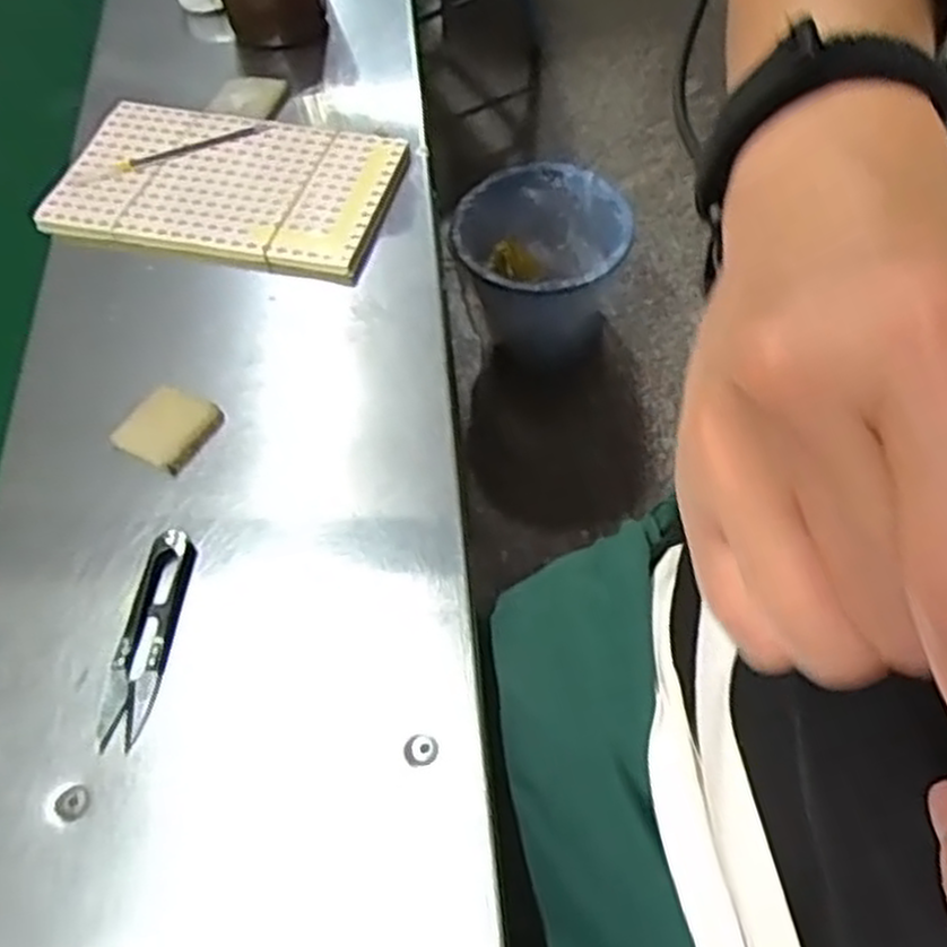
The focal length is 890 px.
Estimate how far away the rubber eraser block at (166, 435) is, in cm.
47.4
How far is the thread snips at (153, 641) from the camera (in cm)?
41.4
